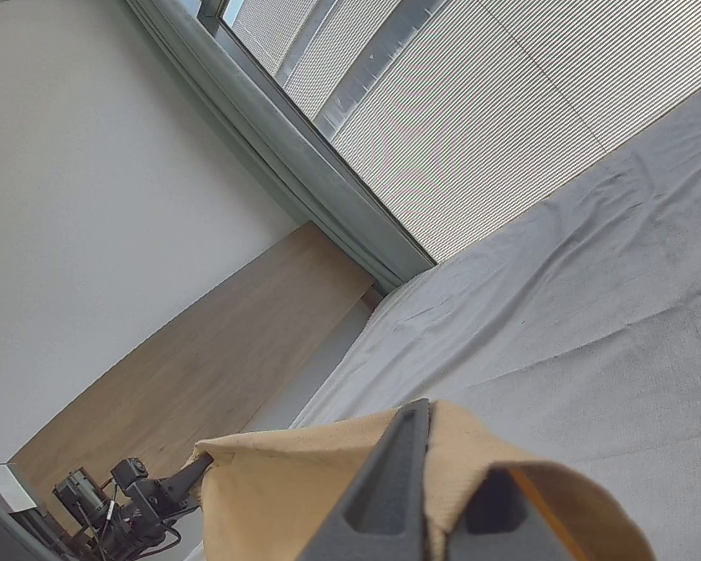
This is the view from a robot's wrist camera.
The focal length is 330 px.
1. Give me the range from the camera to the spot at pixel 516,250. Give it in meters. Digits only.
0.72
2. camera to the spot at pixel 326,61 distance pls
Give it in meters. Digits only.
1.18
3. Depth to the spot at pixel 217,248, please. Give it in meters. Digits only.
1.28
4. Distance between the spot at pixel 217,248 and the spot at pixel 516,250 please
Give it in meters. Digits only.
1.07
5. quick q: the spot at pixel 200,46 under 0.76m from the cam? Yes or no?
no
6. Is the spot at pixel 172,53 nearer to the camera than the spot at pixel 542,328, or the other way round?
spot at pixel 542,328
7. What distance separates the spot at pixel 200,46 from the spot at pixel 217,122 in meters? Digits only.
0.35
